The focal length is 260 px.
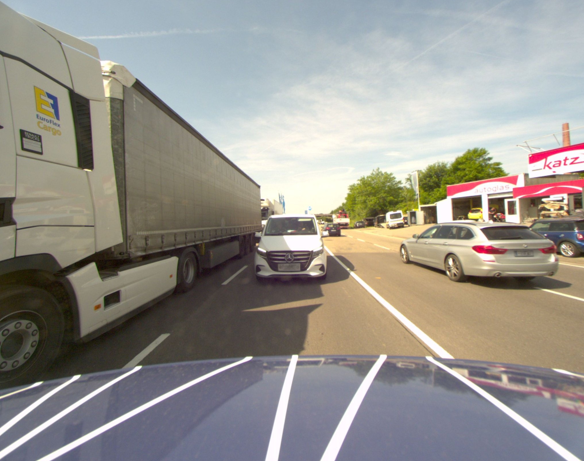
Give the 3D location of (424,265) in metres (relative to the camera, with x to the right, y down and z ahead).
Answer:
(3.99, 1.04, 7.79)

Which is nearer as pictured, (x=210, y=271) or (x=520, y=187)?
(x=210, y=271)

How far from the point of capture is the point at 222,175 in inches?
352

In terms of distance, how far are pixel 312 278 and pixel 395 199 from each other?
183 ft

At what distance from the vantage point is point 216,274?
8.93 meters

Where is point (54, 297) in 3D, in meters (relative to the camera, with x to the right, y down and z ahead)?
(-2.51, 0.71, 2.82)

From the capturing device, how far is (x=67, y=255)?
301cm

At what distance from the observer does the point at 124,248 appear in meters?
3.95

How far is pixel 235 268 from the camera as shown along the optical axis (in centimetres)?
999

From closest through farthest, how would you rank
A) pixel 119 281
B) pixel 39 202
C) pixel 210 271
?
pixel 39 202 → pixel 119 281 → pixel 210 271

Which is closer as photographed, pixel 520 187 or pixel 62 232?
pixel 62 232

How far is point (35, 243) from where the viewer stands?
8.69ft

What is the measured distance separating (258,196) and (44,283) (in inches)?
555

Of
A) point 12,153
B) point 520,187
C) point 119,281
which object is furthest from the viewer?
point 520,187

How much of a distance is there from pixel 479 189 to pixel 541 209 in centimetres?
777

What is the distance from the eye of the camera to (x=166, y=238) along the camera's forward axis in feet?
16.9

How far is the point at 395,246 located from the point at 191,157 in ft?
44.8

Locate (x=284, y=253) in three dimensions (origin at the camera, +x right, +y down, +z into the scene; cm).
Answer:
(-16, 56, 643)

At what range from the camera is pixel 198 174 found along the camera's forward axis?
271 inches

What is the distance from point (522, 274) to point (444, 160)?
48224 mm

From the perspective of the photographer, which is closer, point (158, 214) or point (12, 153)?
point (12, 153)

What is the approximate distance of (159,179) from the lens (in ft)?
16.2

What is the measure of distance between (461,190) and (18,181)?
36.3m
